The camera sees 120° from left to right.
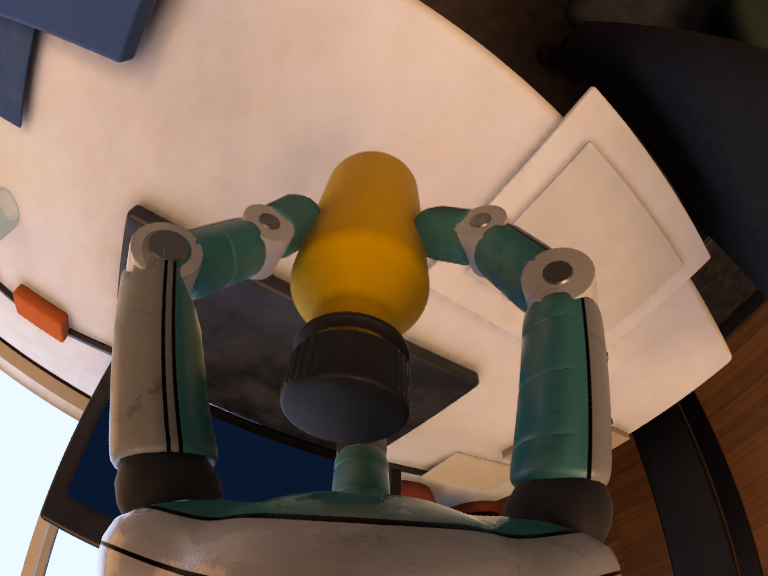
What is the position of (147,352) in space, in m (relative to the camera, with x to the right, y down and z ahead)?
(-0.041, 0.011, 0.053)

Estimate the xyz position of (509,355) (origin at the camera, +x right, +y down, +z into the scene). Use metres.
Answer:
(0.169, 0.091, 0.466)

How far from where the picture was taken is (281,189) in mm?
324

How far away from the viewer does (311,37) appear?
237mm

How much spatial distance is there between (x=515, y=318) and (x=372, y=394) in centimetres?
37.3

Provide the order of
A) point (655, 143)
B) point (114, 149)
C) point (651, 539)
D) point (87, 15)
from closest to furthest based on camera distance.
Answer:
1. point (87, 15)
2. point (114, 149)
3. point (655, 143)
4. point (651, 539)

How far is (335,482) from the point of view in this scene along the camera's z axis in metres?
0.109

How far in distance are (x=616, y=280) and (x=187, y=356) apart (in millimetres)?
433

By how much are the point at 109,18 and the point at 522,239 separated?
33.5cm

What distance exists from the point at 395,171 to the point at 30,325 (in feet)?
2.565

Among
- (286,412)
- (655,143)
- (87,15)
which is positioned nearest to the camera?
(286,412)

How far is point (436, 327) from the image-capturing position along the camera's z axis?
43.3 cm

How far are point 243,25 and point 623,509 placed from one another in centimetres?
215.4

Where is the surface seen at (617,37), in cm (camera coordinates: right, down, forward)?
(25.8, -27.7, 27.9)

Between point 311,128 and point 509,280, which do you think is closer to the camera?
point 509,280

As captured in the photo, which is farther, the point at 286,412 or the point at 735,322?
the point at 735,322

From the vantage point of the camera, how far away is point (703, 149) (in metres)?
0.261

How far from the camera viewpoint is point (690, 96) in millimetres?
205

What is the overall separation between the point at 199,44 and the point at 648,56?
41.0 cm

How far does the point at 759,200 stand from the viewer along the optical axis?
0.209 m

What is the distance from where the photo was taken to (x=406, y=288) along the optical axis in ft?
0.331

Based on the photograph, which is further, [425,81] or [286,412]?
[425,81]

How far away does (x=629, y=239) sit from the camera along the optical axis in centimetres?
33.0
